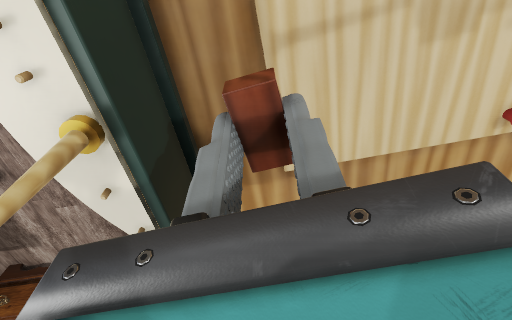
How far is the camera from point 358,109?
0.951ft

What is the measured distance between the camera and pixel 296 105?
13.0 cm

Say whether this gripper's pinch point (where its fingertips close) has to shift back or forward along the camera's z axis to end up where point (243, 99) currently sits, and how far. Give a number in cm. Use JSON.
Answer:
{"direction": "back", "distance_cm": 2.1}

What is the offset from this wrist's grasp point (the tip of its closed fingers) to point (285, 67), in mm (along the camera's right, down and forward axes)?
(25, -66, 114)

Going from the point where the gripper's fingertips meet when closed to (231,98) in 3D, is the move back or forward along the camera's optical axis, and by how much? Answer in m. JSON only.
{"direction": "back", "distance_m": 0.021}

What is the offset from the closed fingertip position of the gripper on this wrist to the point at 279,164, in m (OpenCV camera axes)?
(0.010, 0.025, 0.003)

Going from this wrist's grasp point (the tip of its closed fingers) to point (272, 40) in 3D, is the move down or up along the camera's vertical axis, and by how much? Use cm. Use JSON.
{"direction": "up", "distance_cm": 8.6}

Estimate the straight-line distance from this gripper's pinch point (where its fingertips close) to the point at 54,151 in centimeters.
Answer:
11.5

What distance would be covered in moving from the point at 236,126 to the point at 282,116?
23 millimetres

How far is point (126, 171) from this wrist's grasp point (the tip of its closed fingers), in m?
0.119

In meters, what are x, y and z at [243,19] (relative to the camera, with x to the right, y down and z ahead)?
(-0.011, -0.126, 0.249)

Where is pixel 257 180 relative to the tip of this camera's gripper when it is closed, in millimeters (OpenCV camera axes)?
(-1, 48, 196)

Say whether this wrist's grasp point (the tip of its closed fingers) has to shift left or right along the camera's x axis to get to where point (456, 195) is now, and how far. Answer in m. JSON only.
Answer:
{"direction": "right", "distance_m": 0.037}

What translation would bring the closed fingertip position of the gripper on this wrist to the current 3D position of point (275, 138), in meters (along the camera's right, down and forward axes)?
(0.007, 0.011, -0.008)

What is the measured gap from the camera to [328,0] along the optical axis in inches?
9.26

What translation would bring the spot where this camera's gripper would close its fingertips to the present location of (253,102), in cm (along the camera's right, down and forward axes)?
(-0.5, -0.5, -2.0)

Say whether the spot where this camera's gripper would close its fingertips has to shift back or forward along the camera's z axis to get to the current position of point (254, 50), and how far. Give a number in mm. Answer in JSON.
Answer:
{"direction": "forward", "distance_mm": 112}

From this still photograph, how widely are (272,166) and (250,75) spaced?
0.050 metres

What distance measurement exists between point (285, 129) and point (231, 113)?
0.028 m

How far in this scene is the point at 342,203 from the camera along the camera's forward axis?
6.2 cm
